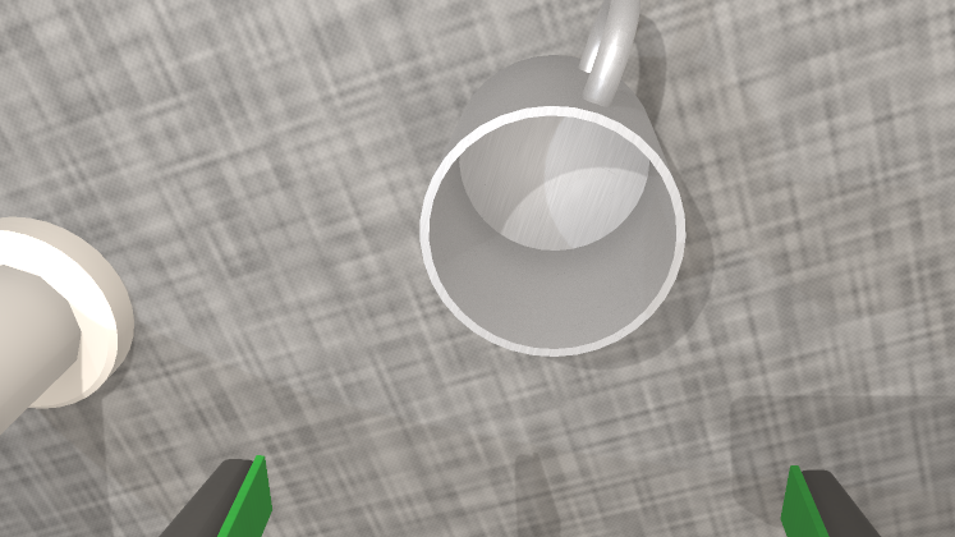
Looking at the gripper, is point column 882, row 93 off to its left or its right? right
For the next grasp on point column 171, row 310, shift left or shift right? left
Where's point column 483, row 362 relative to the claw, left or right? left
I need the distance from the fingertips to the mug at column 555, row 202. 23.9 centimeters
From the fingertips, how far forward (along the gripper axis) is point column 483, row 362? 23.8 centimeters
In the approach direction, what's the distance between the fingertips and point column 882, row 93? 23.9 centimeters
